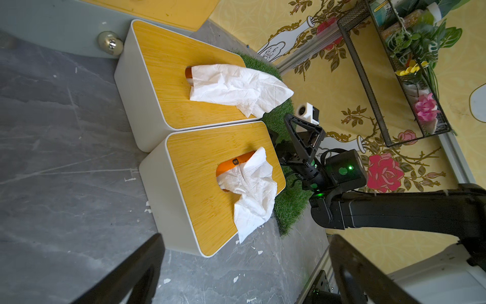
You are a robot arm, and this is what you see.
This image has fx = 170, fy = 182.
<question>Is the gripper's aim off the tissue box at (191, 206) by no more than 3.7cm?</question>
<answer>no</answer>
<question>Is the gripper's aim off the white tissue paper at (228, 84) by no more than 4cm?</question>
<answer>no</answer>
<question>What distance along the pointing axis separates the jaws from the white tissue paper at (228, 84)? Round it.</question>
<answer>17cm</answer>
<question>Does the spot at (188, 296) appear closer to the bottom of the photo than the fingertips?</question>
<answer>yes</answer>
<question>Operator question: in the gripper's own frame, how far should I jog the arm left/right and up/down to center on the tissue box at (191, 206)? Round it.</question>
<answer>5cm to the left; 4cm down</answer>
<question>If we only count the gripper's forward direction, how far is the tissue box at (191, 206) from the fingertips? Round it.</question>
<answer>7cm</answer>
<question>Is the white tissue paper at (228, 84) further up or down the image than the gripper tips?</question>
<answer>up</answer>
